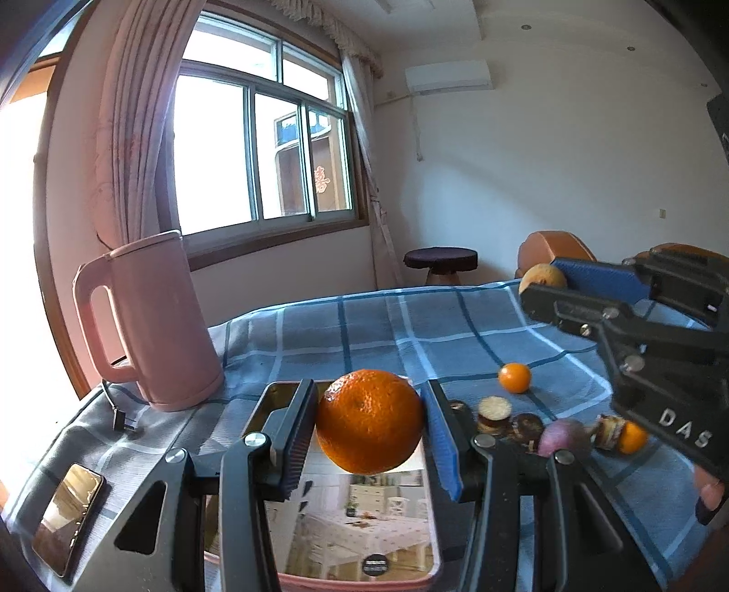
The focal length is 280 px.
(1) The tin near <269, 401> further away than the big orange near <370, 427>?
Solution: yes
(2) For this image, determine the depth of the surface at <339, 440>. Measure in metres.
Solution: approximately 0.098 m
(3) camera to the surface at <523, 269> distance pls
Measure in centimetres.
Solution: approximately 186.0 cm
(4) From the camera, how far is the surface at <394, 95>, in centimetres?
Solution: approximately 211.2 cm
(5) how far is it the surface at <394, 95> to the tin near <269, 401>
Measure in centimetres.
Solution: approximately 291.5 cm
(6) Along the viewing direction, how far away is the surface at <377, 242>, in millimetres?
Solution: approximately 2533 mm
